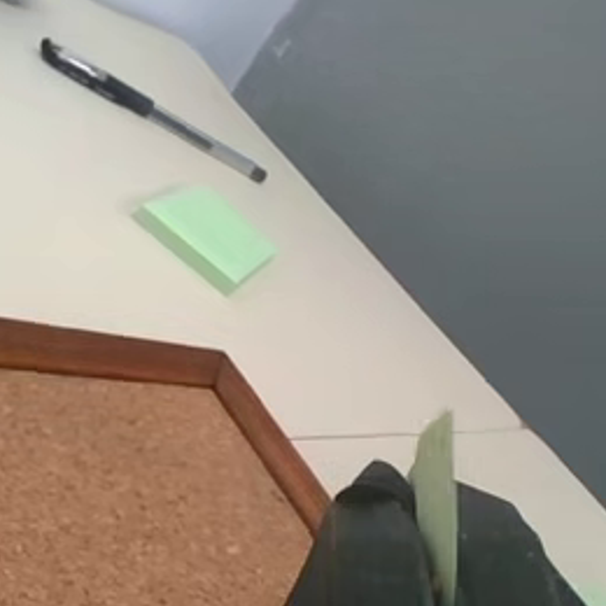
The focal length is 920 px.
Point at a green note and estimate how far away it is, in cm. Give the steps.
Location: (192, 220)
Endpoints: (163, 195), (253, 274)
Apparent size = sqrt((253 - 163)^2 + (274 - 195)^2) = 120 px
Real size ≈ 5.6 cm
Distance = focal length * real size / apparent size = 920 * 5.6 / 120 = 42.9 cm
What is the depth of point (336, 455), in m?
0.361
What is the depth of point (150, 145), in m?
0.486
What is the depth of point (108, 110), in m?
0.483
